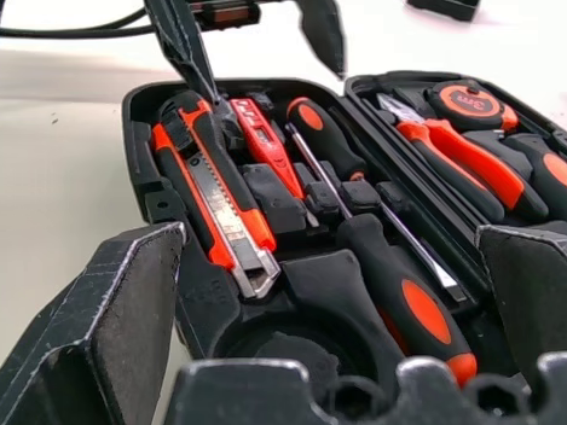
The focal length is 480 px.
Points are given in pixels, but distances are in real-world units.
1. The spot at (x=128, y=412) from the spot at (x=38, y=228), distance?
0.190 metres
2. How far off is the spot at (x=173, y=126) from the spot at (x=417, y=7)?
0.529 metres
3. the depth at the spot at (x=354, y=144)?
0.293 metres
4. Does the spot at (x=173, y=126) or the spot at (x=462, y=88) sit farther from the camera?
the spot at (x=462, y=88)
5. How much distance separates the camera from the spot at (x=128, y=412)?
0.067 metres
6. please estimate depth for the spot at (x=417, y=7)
0.667 metres
